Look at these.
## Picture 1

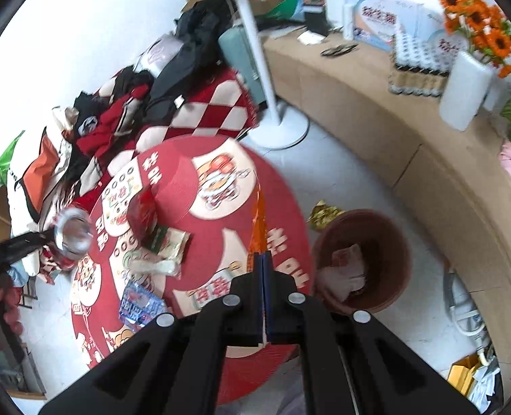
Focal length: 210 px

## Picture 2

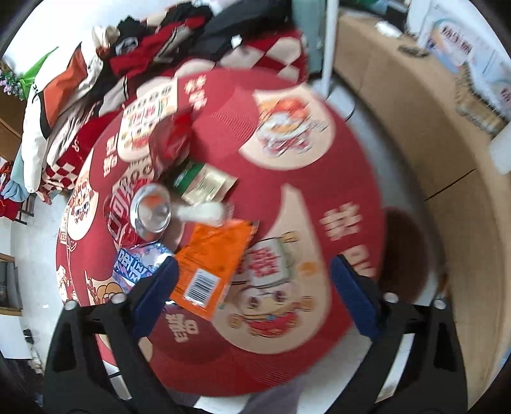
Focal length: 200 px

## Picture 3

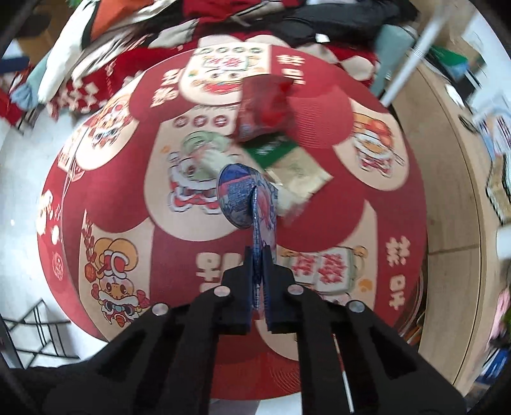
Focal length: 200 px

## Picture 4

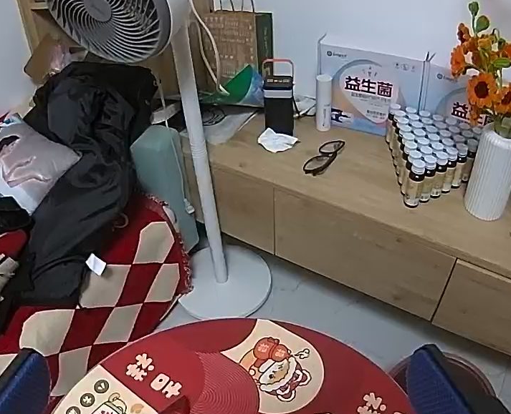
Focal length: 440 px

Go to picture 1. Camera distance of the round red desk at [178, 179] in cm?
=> 41.0 centimetres
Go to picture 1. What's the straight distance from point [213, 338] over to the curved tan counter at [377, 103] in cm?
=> 52.0 centimetres
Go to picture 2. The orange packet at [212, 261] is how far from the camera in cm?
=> 19.6 centimetres
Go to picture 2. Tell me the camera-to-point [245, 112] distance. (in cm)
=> 28.6 centimetres
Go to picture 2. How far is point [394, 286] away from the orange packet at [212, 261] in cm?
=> 52.4 centimetres
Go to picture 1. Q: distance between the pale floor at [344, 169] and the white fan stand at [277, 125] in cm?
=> 38.6 centimetres
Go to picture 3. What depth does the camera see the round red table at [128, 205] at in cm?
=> 20.8 centimetres
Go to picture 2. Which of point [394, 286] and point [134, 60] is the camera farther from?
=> point [134, 60]
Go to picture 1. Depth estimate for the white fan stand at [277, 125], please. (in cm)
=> 95.1 centimetres
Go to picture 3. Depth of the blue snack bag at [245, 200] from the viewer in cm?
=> 12.5 centimetres
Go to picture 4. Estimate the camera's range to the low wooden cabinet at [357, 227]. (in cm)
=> 93.6 centimetres
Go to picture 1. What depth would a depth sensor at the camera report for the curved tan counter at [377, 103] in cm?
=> 37.6 centimetres
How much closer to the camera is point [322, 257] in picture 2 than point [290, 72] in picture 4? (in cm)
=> 106.6 centimetres
